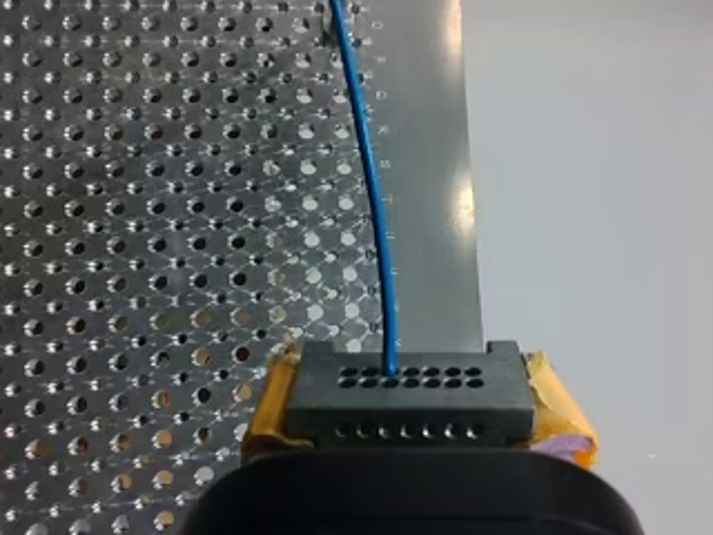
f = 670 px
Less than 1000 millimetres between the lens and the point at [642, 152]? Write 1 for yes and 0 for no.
1
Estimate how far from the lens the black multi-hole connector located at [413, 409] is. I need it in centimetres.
10.7 centimetres
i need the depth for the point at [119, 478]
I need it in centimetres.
34.3 centimetres
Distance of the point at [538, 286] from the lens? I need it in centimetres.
38.9 centimetres
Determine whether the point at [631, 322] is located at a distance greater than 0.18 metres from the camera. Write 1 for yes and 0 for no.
1
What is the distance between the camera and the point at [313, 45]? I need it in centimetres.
38.1 centimetres
